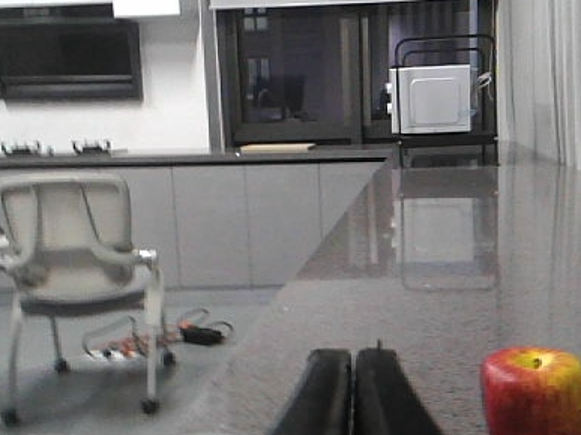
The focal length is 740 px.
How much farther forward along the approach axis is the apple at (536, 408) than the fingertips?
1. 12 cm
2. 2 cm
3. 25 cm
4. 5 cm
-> 3.
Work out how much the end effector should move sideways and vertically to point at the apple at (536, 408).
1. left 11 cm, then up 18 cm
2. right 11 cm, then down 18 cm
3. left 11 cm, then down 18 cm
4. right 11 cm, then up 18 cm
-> 2.
